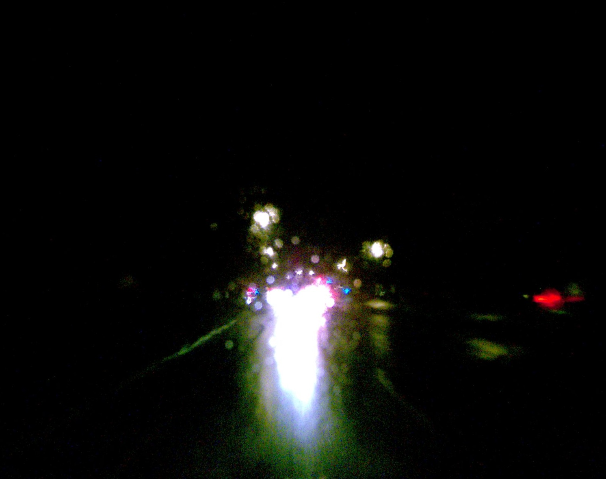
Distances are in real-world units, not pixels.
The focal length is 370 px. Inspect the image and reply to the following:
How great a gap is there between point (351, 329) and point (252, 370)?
27.6 ft

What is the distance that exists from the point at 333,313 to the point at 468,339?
50.1ft

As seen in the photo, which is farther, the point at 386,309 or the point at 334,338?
the point at 386,309

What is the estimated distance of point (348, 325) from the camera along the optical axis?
17551 mm

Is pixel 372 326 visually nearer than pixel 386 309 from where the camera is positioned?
Yes

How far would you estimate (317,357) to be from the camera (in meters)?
9.10

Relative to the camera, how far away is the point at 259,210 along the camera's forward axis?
65.6 feet

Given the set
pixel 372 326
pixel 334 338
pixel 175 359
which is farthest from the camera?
pixel 372 326

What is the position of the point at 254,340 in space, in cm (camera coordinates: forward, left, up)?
(1308, 176, -364)

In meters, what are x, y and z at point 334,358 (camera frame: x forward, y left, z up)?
(8.96, -0.80, -2.95)

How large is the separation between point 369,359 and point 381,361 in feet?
1.44

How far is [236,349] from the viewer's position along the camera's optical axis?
10750 mm

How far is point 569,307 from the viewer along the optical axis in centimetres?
1611

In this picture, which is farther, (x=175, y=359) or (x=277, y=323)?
(x=277, y=323)

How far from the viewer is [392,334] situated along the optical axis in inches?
520

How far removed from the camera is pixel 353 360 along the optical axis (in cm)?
865

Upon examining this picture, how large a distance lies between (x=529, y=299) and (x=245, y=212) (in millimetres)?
14902

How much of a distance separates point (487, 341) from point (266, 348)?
21.6 feet

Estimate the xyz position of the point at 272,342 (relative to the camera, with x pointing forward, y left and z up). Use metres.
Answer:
(12.21, 1.01, -3.46)

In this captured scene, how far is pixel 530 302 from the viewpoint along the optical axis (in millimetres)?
18256

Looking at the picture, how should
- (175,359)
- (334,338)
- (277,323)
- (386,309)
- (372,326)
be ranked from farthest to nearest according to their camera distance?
(386,309) > (277,323) > (372,326) > (334,338) > (175,359)

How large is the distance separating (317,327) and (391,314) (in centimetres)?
630

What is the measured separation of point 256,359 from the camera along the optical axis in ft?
29.9
